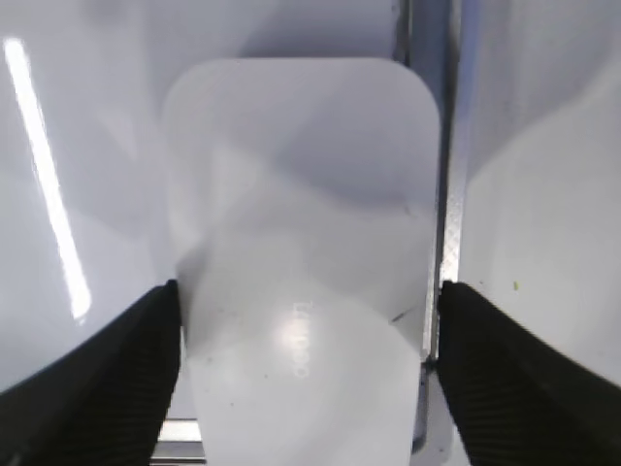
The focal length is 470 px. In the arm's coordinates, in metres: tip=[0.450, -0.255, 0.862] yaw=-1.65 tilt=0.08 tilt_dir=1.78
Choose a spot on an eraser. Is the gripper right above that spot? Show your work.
Eraser: pixel (302, 234)
Spot straight below the gripper: (308, 315)
Offset right in the picture ~ -0.002 m
Offset up in the picture ~ 0.022 m
Picture right, in the arm's axes = (cos(yaw), sin(yaw)) = (cos(-1.65), sin(-1.65)) = (-0.079, -0.997)
Picture up, in the arm's axes = (-sin(yaw), cos(yaw)) = (0.997, -0.079)
Move = offset right * picture right + offset up * picture up = -0.002 * (-0.079, -0.997) + 0.022 * (0.997, -0.079) = (0.022, 0.000) m
Goal = tip + move = (0.450, -0.255) + (0.022, 0.000) = (0.472, -0.255) m
Length of the move = sqrt(0.022**2 + 0.000**2) = 0.022 m
Lined up (within 0.02 m)? 0.022 >= 0.02, so no
